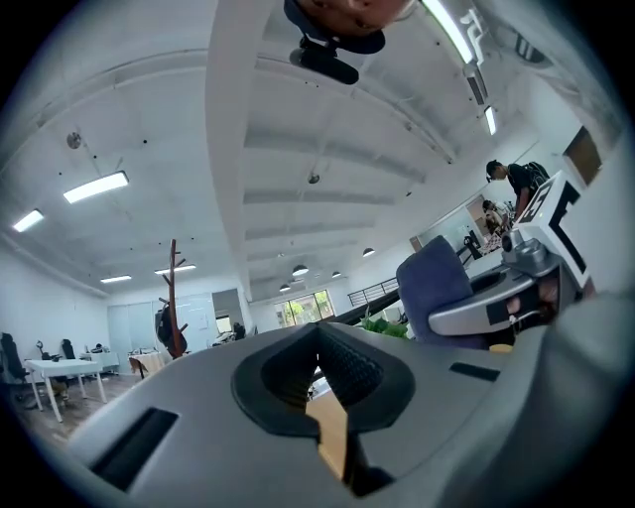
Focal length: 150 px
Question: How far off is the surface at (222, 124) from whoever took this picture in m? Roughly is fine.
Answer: 0.6 metres

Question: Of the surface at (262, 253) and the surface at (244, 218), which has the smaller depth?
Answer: the surface at (244, 218)

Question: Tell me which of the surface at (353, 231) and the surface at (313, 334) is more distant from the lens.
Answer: the surface at (353, 231)

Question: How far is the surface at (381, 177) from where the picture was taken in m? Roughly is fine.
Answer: 3.7 metres

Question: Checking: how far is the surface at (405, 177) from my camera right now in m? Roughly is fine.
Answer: 3.8 metres

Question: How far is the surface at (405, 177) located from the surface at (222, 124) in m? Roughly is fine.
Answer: 4.7 metres

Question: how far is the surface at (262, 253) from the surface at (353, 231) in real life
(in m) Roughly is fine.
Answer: 3.6 metres

